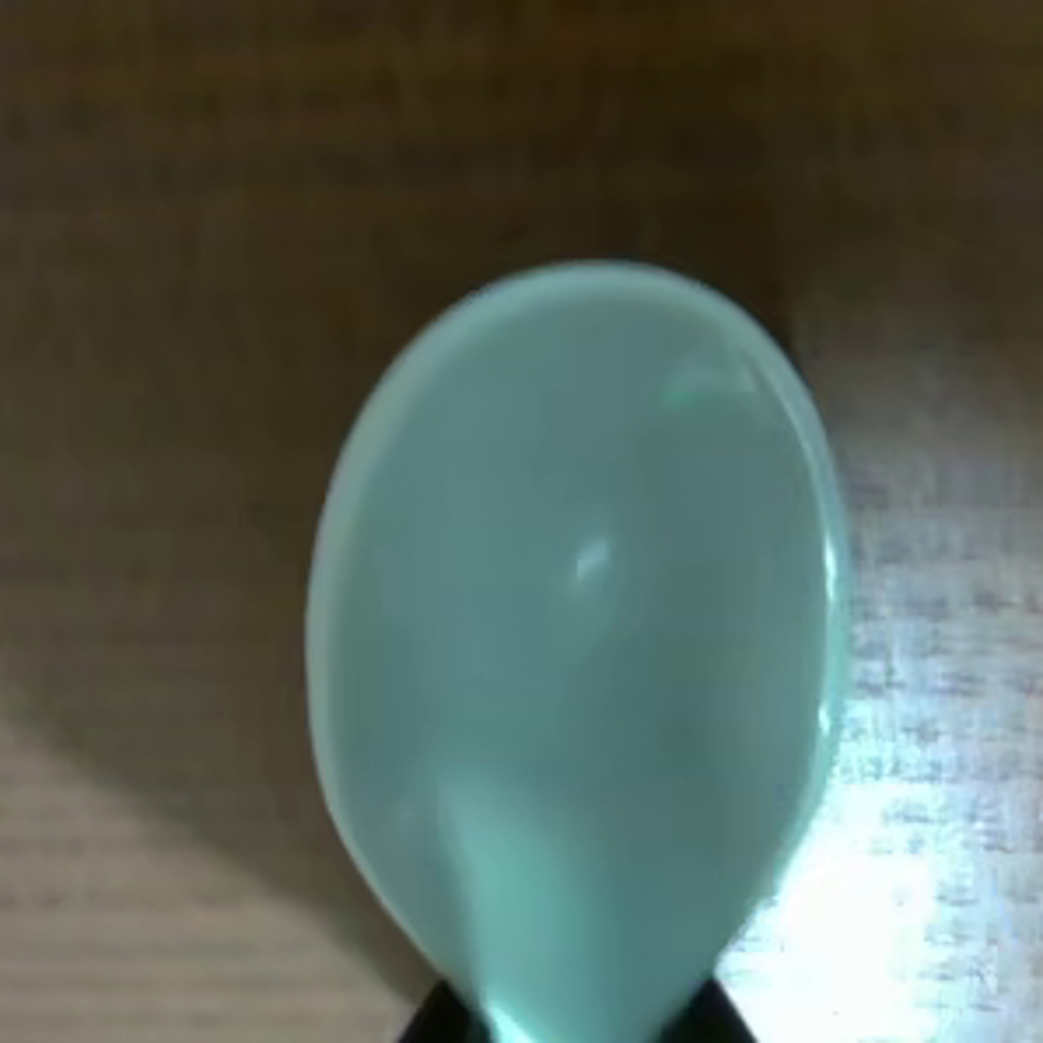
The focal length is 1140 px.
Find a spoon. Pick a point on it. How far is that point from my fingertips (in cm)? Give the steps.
Where the fingertips would meet: pixel (545, 1035), depth ≈ 9.5 cm
Spoon: pixel (575, 579), depth ≈ 7.0 cm
Forward = object depth - fingertip depth = 7.0 - 9.5 = -2.5 cm
Right of the fingertips ≈ 0.2 cm
Down from the fingertips ≈ -3.7 cm
Straight-line distance = √(forward² + right² + down²) = √((-2.5)² + 0.2² + (-3.7)²) = 4.5 cm
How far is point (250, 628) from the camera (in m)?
0.078
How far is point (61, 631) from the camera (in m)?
0.079
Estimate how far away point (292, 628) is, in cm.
7.8
